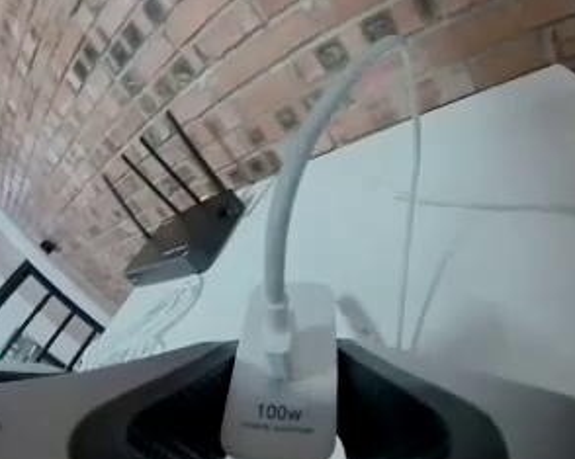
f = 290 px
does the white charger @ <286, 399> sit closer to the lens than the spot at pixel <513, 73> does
Yep.

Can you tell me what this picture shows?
A white block marked 100w with a cable plugged into it sits between dark gripper fingers above a white surface, with a black router with antennas by a brick wall behind.

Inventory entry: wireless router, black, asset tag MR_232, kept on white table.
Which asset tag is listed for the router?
MR_232

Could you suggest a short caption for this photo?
White charger by a brick wall

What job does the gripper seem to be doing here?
It seems to be handling a white charger with a cable plugged into it.

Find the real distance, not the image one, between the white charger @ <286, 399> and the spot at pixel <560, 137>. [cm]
~31.8 centimetres.

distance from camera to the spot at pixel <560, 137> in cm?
~20.9 centimetres.

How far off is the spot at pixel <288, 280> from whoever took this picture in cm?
~31.9 centimetres.

